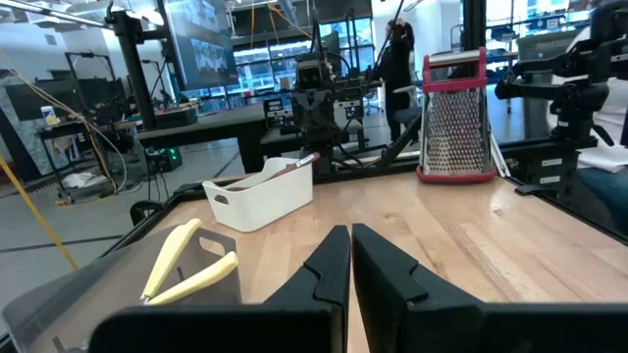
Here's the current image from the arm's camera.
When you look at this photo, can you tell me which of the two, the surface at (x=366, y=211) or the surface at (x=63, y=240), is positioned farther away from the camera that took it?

the surface at (x=63, y=240)

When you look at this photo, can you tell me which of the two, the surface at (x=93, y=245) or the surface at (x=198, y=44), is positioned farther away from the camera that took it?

the surface at (x=93, y=245)

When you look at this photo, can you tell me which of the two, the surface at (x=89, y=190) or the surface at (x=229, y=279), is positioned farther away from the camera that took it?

the surface at (x=89, y=190)

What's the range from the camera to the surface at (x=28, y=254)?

2.71 metres

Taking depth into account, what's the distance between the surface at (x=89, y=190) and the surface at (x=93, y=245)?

1.93 metres

